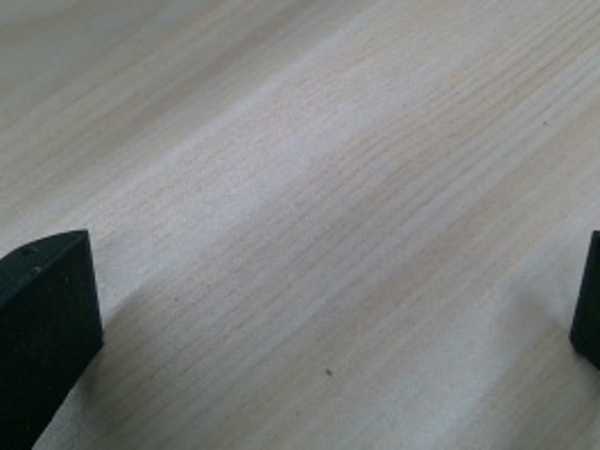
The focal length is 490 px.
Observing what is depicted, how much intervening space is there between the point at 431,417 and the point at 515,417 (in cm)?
2.0

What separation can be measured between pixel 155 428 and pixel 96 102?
101 mm

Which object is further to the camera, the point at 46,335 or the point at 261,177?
the point at 261,177

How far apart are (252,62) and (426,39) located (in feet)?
0.20

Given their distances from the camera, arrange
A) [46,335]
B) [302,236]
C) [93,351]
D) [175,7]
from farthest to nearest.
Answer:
[175,7]
[302,236]
[93,351]
[46,335]

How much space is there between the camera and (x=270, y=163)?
14.7cm

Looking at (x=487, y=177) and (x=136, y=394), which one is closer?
(x=136, y=394)

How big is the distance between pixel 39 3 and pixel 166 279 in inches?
4.77

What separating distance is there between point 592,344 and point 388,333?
46 millimetres

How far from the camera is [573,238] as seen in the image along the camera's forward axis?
13.8cm

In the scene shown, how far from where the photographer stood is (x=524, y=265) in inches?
5.27

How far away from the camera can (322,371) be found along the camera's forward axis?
121 millimetres

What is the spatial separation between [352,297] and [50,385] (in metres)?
0.07

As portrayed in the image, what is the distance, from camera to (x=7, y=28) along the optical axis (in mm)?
170

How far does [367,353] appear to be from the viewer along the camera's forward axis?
123 millimetres

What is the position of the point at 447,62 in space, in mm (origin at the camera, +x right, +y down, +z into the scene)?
(49, -55, 165)

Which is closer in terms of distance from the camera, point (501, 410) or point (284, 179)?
point (501, 410)

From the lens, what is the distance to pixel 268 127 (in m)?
0.15

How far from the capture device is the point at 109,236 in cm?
13.6

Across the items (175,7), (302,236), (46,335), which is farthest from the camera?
(175,7)

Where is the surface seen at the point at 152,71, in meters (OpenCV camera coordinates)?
(-0.049, -0.051, 0.162)

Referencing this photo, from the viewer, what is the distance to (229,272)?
0.13 meters

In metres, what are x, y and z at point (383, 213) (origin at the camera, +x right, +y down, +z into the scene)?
(0.024, -0.003, 0.140)
